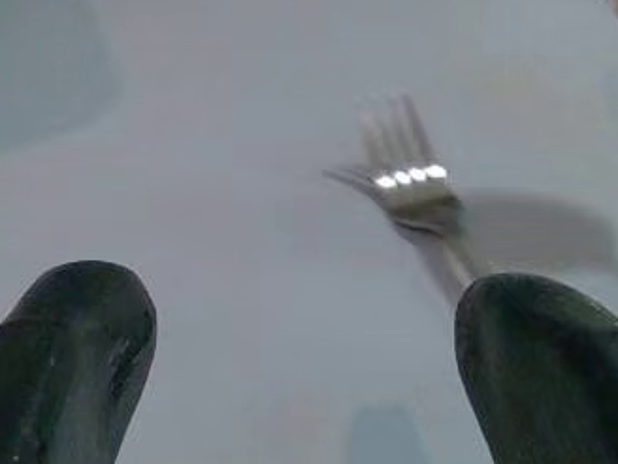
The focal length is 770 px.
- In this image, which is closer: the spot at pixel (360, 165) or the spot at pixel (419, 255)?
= spot at pixel (419, 255)
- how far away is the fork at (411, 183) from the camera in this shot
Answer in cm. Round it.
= 29
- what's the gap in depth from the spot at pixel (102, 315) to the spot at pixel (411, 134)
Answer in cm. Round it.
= 23
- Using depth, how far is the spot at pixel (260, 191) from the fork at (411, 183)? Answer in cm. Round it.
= 6
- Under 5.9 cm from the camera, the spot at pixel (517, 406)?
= no
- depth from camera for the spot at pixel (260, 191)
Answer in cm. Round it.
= 30
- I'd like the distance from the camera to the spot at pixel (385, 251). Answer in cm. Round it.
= 27
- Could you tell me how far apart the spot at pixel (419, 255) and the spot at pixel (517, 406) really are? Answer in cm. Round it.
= 18
